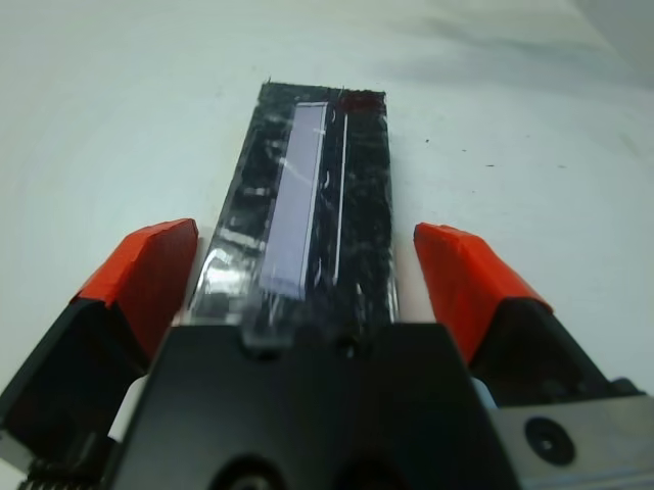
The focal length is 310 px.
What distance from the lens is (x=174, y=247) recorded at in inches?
4.20

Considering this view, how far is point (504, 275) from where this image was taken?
0.275 ft

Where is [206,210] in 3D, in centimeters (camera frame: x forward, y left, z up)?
(13.9, 4.6, 2.1)

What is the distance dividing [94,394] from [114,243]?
0.072 meters

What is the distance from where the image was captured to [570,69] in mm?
224

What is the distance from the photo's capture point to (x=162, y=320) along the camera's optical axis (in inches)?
3.79

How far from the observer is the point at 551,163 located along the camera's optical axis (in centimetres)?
16.7

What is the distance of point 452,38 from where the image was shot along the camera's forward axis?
238 millimetres

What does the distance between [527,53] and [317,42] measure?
163 mm

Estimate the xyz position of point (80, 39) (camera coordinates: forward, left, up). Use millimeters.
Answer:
(215, 164, 157)

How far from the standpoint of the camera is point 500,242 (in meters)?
0.136

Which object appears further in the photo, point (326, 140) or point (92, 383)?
point (326, 140)

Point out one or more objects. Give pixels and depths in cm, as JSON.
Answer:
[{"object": "lid", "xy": [311, 185], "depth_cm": 11.8}]

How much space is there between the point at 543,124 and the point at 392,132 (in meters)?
0.097

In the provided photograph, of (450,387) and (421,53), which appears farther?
(421,53)

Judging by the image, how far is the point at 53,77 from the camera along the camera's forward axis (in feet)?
0.622

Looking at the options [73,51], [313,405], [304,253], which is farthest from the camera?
[73,51]

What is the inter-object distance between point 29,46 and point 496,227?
1.061 feet
